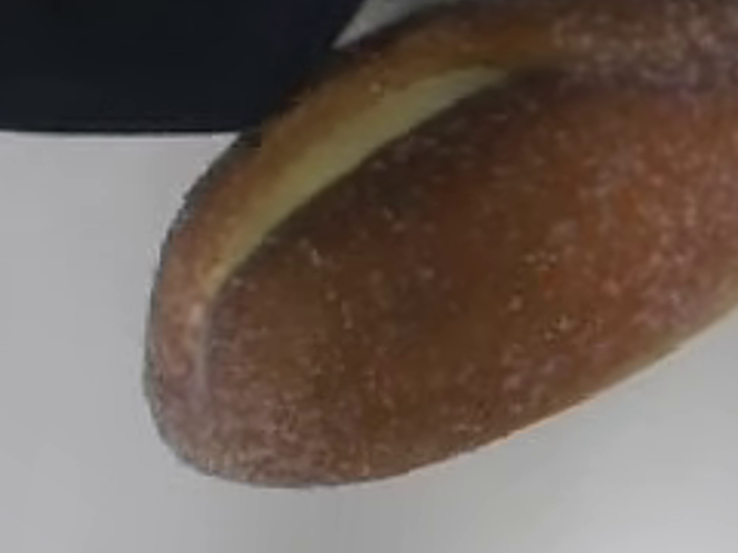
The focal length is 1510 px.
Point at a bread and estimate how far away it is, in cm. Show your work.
Position in the image: (527, 188)
Edge pixels: (388, 29), (574, 400)
Span in the image = sqrt((574 - 388)^2 + (400 - 29)^2) = 415 px
Real span ≈ 6.0 cm
Depth = focal length * real span / span in the image = 1510 * 6.0 / 415 = 21.8 cm
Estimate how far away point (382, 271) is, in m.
0.210
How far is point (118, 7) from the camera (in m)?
0.169
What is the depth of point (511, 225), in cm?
20.4
